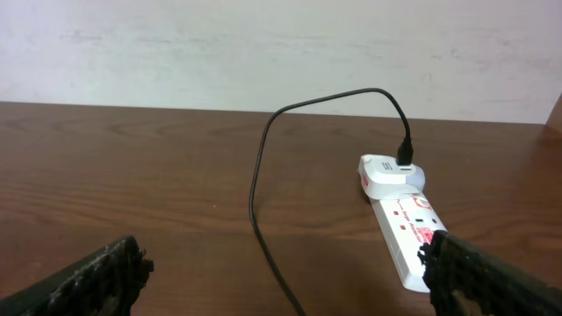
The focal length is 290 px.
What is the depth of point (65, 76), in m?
0.576
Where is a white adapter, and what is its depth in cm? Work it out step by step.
Position in the image: (392, 183)
Edges: (382, 229), (432, 208)
Span in the image = sqrt((432 - 382)^2 + (229 - 208)^2) = 54 px
True span ≈ 6.1 cm
Depth = focal length * true span / span in the image = 290 * 6.1 / 54 = 32.8 cm
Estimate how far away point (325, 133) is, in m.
0.528
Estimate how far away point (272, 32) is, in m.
0.529
